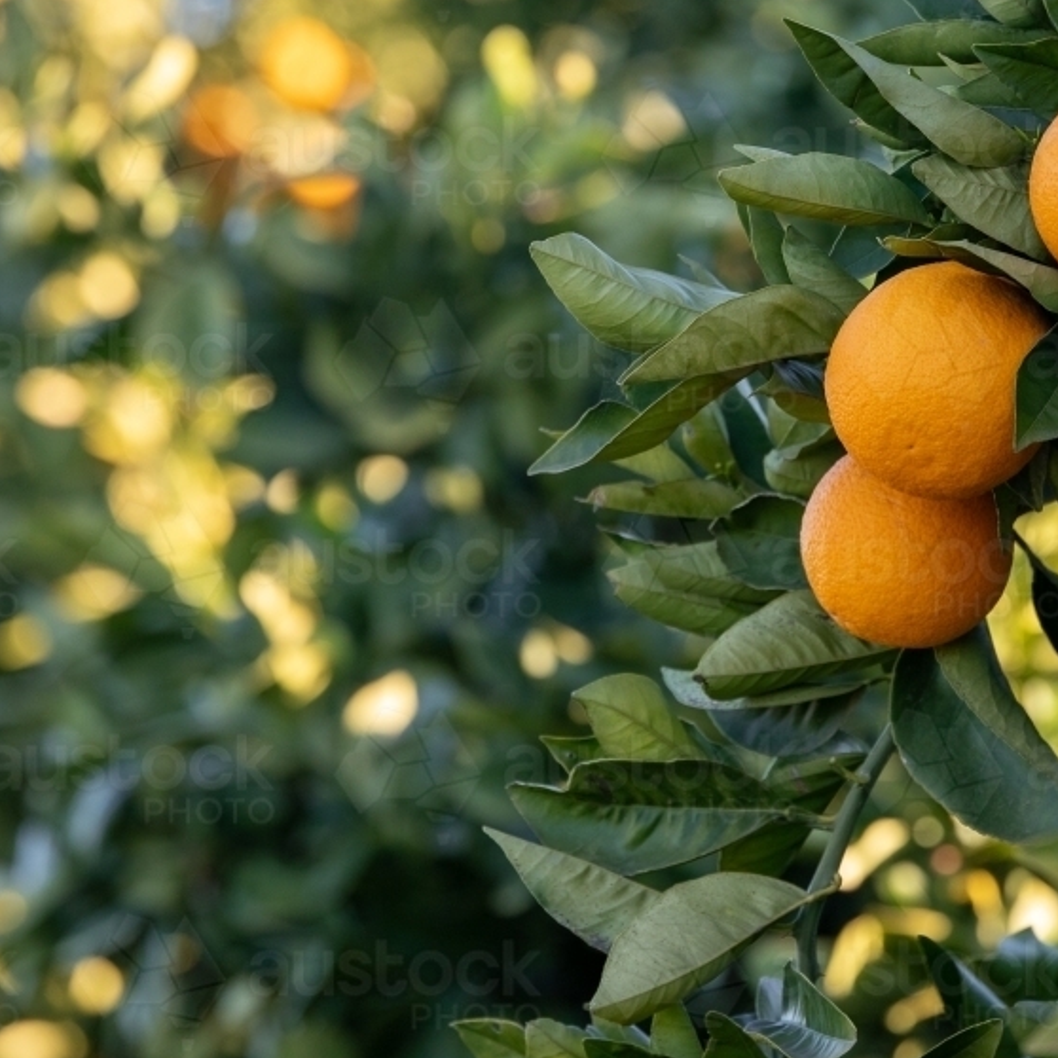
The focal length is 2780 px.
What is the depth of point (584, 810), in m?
0.96
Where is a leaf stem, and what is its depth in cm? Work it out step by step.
Location: (837, 854)
Opposite edges: (797, 967), (890, 725)
Apparent size = sqrt((890 - 797)^2 + (967 - 725)^2) = 259 px
Real size: about 9.1 cm
Distance from the camera = focal length * real size / apparent size = 2780 * 9.1 / 259 = 97.7 cm
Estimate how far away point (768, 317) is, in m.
0.91
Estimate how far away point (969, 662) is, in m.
0.96
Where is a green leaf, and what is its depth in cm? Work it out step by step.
Location: (647, 812)
Opposite edges: (518, 814), (787, 808)
Apparent size = sqrt((787 - 518)^2 + (814 - 808)^2) = 269 px
Real size: about 9.4 cm
Distance from the camera = focal length * real size / apparent size = 2780 * 9.4 / 269 = 97.1 cm
